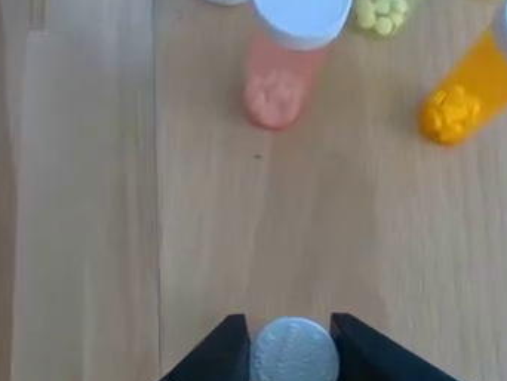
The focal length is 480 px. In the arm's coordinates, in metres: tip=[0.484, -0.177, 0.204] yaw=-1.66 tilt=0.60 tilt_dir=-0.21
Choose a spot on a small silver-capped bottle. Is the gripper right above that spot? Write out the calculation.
Small silver-capped bottle: at (295, 363)
Going straight down, the gripper lands at: (295, 332)
Error right in the image ≈ -0.002 m
Error up in the image ≈ -0.007 m
Image right, in the arm's axes = (cos(yaw), sin(yaw)) = (cos(-1.66), sin(-1.66)) = (-0.089, -0.996)
Image up, in the arm's axes = (-sin(yaw), cos(yaw)) = (0.996, -0.089)
Move = error right · image right + error up · image up = -0.002 · (-0.089, -0.996) + (-0.007) · (0.996, -0.089) = (-0.007, 0.003) m
New position = tip + move = (0.484, -0.177) + (-0.007, 0.003) = (0.477, -0.174) m
Length of the move = √((-0.007)² + 0.003²) = 0.008 m
Lined up (within 0.02 m)? 0.008 < 0.02, so yes
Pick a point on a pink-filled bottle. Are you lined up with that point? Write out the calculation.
Pink-filled bottle: at (288, 51)
Going straight down, the gripper lands at: (295, 332)
Error right in the image ≈ -0.001 m
Error up in the image ≈ 0.076 m
Image right, in the arm's axes = (cos(yaw), sin(yaw)) = (cos(-1.66), sin(-1.66)) = (-0.089, -0.996)
Image up, in the arm's axes = (-sin(yaw), cos(yaw)) = (0.996, -0.089)
Move = error right · image right + error up · image up = -0.001 · (-0.089, -0.996) + 0.076 · (0.996, -0.089) = (0.076, -0.006) m
New position = tip + move = (0.484, -0.177) + (0.076, -0.006) = (0.560, -0.183) m
Length of the move = √(0.076² + (-0.006)²) = 0.076 m
Lined up (within 0.02 m)? 0.076 ≥ 0.02, so no
